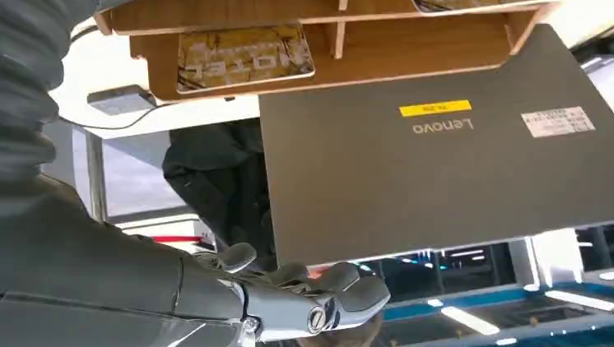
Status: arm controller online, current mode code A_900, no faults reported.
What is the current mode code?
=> A_900
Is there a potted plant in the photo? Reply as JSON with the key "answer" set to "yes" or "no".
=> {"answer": "no"}
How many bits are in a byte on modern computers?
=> Eight bits
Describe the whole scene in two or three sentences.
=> The view is upside down and shows a dark grey laptop near a wooden shelf unit on a white desk, with a grey robotic hand in the foreground. Something black, like cloth, is next to the laptop. Bright ceiling lights and a large indoor space are visible in the background.
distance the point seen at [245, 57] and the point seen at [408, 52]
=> 89 millimetres
